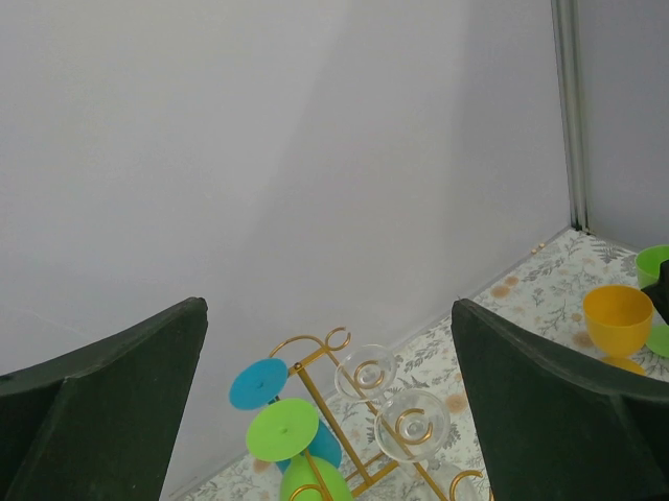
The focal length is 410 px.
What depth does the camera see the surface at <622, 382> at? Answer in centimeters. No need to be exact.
8 centimeters
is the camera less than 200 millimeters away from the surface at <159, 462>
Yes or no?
Yes
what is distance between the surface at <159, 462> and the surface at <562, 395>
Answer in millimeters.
103 millimeters
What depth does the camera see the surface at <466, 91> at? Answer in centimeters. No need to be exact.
73 centimeters
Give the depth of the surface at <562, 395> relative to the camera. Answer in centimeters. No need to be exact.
8 centimeters
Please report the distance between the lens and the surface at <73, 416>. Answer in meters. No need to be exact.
0.07 meters
